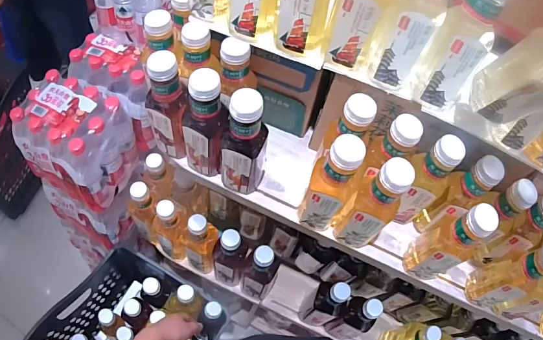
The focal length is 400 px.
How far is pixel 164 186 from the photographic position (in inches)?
34.62

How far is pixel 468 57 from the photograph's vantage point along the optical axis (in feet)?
1.313

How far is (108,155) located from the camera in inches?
30.26

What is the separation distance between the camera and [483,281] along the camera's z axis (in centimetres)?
59.0

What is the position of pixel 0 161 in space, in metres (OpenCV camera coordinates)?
(-0.978, -0.053, 1.205)

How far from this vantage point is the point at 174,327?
0.562 metres

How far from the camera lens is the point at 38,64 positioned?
116.9 cm

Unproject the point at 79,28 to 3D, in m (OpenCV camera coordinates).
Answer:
(-0.673, -0.513, 1.235)

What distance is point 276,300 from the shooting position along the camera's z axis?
0.968 m

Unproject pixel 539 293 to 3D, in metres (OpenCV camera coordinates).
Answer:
(0.410, 0.180, 0.486)

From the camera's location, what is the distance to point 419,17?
393mm

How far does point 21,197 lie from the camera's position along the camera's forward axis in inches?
53.69
